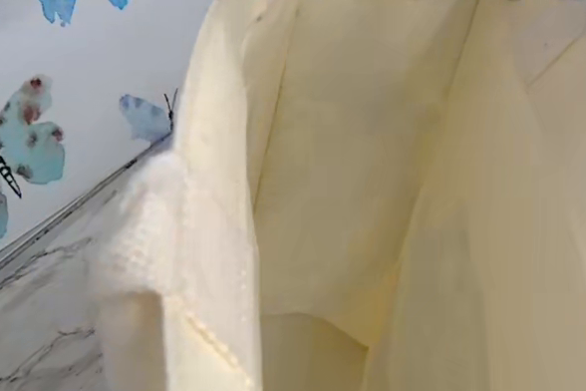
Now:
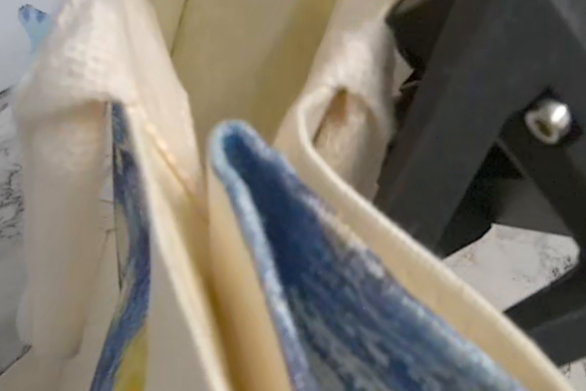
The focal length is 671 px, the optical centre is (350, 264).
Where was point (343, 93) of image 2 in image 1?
moved
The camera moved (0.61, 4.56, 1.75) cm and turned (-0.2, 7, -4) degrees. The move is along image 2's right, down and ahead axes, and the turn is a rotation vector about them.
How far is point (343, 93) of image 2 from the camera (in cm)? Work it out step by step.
In image 1: it moved, so can't triangulate
Depth by eye ≈ 12.4 cm
